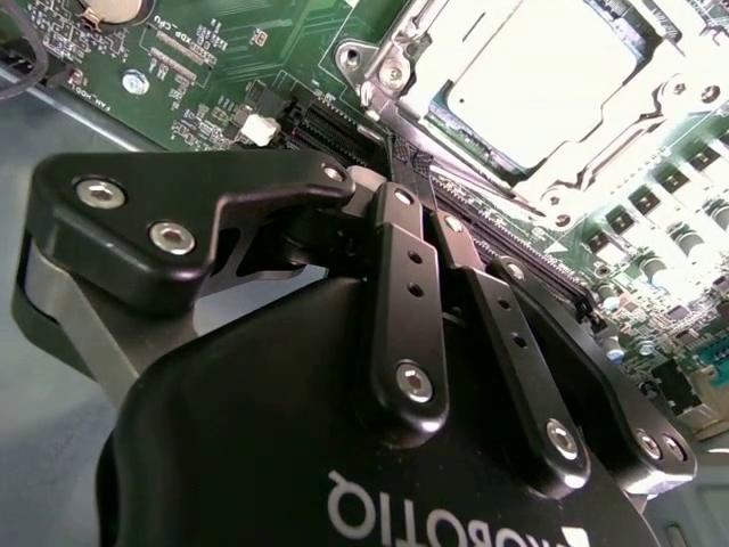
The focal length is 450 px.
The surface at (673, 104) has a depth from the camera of 13.3cm.
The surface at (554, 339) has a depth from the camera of 10.9cm.
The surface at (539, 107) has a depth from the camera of 13.5cm.
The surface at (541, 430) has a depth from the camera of 7.5cm.
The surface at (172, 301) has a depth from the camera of 7.5cm.
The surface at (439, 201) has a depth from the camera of 16.1cm.
